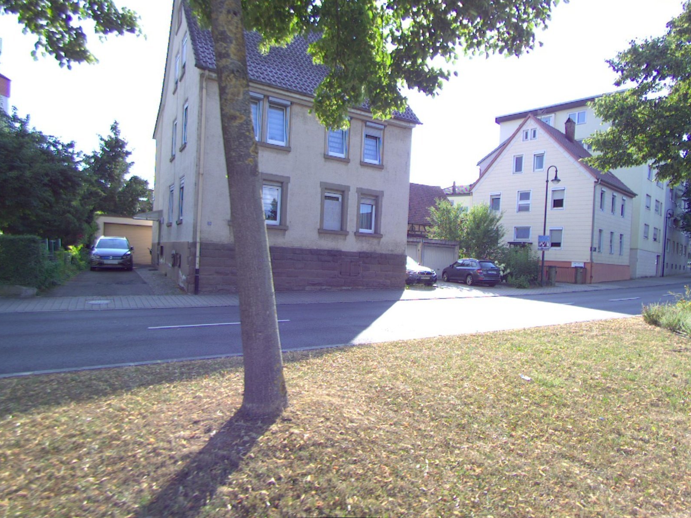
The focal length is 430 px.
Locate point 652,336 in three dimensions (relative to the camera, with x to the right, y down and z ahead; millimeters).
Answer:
(5664, 1368, 7862)

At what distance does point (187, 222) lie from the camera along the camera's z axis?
14.6 m

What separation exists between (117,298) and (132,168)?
3187 cm

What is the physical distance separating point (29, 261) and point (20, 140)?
3.62 m

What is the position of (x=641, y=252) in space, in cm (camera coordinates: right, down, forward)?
(2792, -58, 4038)

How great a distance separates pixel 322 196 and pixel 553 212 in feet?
71.2

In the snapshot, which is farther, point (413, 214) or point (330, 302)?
point (413, 214)

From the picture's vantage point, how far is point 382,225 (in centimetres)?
1847

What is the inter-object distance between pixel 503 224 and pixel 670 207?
30297 millimetres

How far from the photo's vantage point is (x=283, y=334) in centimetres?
773

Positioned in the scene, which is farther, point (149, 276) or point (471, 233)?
point (471, 233)

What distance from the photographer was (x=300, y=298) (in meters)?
14.2

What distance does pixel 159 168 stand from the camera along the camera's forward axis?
21.1 m

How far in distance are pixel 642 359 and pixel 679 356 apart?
68 cm

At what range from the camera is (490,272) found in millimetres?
23444

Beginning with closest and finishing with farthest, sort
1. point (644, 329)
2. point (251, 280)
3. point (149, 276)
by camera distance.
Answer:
point (251, 280), point (644, 329), point (149, 276)

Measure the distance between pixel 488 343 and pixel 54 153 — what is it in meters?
15.8

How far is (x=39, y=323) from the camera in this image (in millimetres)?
8075

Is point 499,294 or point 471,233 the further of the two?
point 471,233

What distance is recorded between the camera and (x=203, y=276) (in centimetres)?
1447

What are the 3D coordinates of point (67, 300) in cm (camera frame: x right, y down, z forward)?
(-749, 107, 1138)

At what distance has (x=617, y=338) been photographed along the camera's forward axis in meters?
7.62

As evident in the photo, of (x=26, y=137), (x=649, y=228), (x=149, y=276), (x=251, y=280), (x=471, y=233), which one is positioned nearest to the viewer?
(x=251, y=280)
